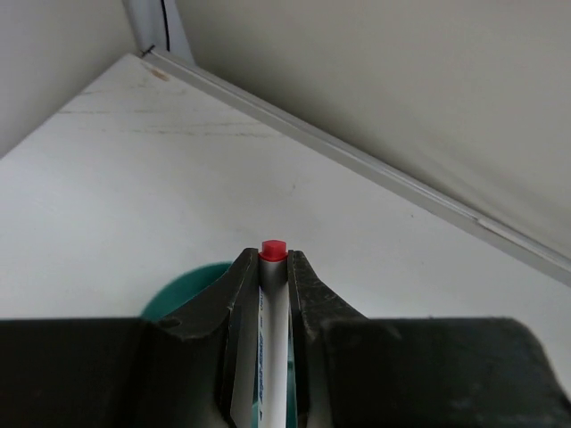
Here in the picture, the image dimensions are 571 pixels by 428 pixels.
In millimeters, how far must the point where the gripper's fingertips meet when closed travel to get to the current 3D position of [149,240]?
259

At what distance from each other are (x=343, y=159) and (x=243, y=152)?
0.429 ft

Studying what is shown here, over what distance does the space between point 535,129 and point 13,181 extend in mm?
539

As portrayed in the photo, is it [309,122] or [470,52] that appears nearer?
[470,52]

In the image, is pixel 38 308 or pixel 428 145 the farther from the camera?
pixel 428 145

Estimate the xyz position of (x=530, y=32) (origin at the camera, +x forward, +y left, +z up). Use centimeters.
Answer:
(27.6, -19.4, 14.9)

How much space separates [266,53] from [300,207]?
0.733 ft

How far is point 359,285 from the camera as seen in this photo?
0.383 metres

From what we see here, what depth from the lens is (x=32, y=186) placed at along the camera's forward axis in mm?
372

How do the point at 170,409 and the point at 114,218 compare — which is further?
the point at 114,218

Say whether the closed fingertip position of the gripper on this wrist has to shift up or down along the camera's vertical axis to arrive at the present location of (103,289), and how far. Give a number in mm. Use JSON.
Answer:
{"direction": "down", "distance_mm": 53}

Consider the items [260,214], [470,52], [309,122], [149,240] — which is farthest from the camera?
[309,122]

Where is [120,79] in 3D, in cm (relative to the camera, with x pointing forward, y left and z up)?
(45.1, 21.8, 18.2)

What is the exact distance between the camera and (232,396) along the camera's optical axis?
73 mm

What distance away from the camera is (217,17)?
0.475 m

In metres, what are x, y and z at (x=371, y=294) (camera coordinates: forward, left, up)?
(0.381, -0.091, -0.083)

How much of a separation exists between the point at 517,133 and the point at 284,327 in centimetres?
34.2

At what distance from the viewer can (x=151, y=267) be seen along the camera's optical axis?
35.6 cm

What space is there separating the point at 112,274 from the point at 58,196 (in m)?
0.110

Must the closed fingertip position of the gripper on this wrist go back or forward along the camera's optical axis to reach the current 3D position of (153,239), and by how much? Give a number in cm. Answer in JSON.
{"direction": "forward", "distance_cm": 21.9}

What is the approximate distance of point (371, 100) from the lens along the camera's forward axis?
430mm

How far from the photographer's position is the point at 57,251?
1.139ft

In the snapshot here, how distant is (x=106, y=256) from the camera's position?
1.158 feet

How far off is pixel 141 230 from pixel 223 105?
0.648 ft

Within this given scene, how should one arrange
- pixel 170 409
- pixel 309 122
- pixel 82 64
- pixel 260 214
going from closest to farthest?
pixel 170 409 → pixel 260 214 → pixel 82 64 → pixel 309 122

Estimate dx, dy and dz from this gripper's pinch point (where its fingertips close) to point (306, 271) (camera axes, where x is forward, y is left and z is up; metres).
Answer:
(-0.036, -0.012, -0.001)

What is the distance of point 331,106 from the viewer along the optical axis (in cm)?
47.9
